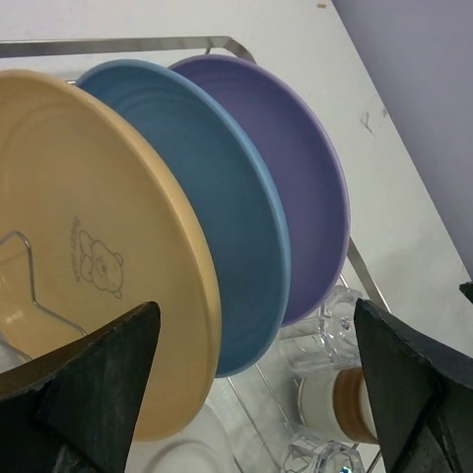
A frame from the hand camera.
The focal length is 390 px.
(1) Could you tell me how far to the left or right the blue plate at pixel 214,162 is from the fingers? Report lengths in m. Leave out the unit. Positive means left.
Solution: 0.028
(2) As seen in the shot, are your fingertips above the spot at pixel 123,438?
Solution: yes
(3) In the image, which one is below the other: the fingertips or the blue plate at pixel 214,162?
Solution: the fingertips
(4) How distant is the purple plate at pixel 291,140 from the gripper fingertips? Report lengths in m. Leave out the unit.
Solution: 0.122
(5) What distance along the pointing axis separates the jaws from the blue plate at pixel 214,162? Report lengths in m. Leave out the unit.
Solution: 0.086
